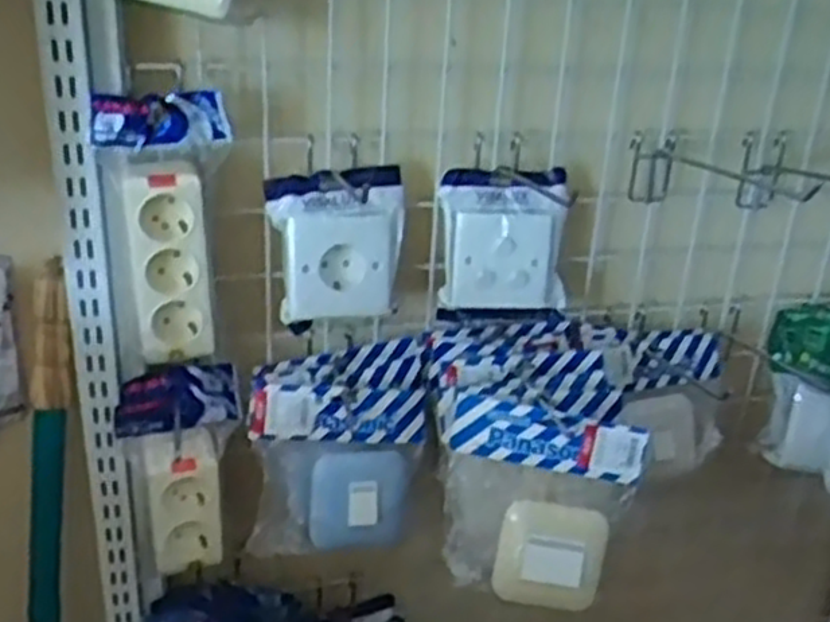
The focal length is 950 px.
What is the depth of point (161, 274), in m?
0.721
